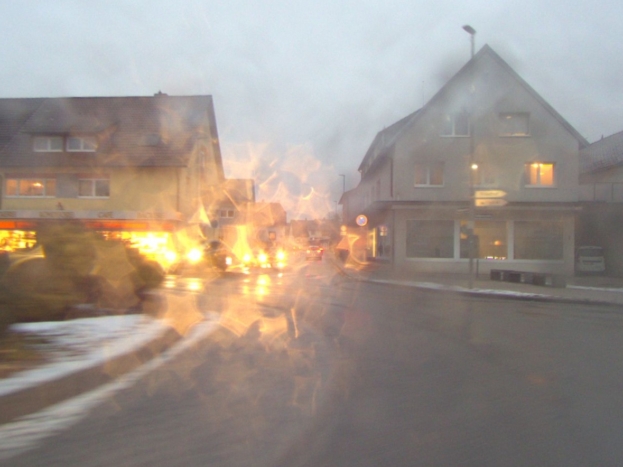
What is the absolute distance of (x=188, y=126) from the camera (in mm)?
34296

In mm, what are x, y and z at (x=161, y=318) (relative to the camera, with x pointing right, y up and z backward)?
(-2203, -1197, -7505)

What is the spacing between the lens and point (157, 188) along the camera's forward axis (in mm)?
31774

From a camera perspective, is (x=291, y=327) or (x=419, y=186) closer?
(x=291, y=327)

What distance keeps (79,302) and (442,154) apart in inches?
1037

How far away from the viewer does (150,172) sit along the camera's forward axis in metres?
31.8

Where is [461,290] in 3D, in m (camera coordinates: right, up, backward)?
(4.61, -1.71, -16.47)

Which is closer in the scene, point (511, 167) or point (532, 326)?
point (532, 326)

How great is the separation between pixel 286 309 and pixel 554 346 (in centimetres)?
496

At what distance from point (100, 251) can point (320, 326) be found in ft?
12.4

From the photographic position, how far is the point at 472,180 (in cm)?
1758

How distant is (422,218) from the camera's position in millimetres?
34653

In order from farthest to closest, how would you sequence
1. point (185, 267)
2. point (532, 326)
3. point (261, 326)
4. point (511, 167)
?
point (511, 167) > point (185, 267) > point (532, 326) > point (261, 326)

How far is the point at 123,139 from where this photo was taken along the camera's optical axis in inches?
1304

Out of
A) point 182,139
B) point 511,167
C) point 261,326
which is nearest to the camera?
point 261,326

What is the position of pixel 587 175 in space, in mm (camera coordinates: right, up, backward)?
(17633, 3559, -34669)

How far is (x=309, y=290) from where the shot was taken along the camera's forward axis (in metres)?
15.3

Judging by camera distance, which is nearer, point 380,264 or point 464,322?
point 464,322

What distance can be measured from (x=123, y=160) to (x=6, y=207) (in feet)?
25.6

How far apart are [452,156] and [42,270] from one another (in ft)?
88.2

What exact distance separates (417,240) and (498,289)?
48.1 feet

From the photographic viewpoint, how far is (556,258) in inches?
1197

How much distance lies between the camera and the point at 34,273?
6.75 meters
